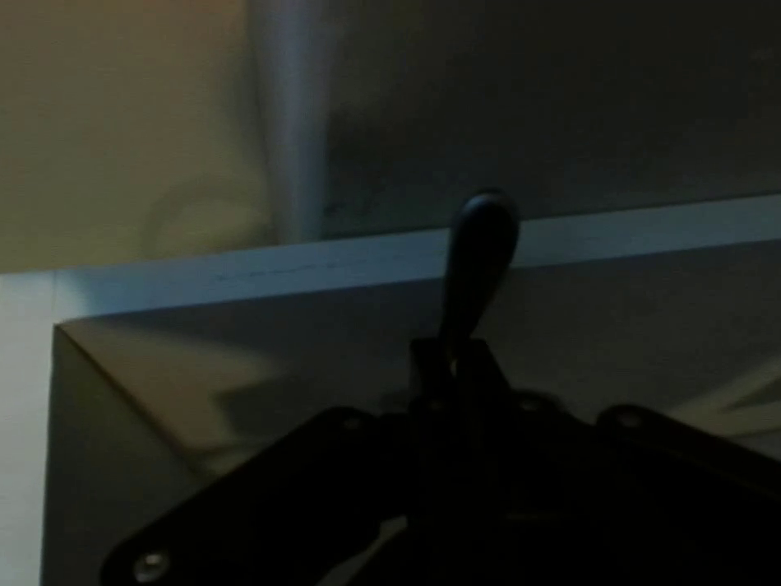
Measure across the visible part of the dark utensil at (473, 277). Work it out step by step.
Physical size ~ 1.1 cm
Edge pixels: (446, 272), (500, 282)
Apparent size = sqrt((500 - 446)**2 + (282 - 272)**2) = 55 px
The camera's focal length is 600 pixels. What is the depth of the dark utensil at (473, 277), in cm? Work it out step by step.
Distance = focal length * physical size / apparent size = 600 * 1.1 / 55 = 12.0 cm
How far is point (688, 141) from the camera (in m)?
0.132
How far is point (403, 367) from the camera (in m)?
0.195
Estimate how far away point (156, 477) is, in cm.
21.1
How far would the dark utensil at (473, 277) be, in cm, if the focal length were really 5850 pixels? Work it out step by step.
Distance = focal length * physical size / apparent size = 5850 * 1.1 / 55 = 117.0 cm
